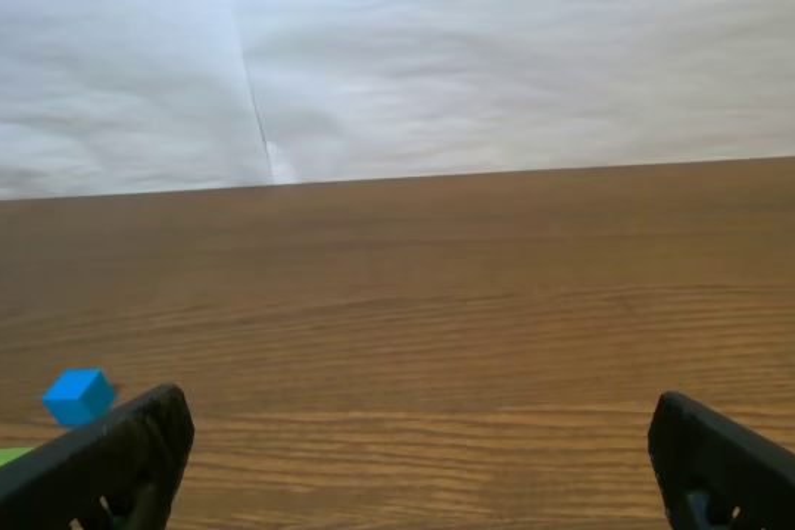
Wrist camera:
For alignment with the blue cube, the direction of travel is left.
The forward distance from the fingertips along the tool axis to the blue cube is 5.1 in.
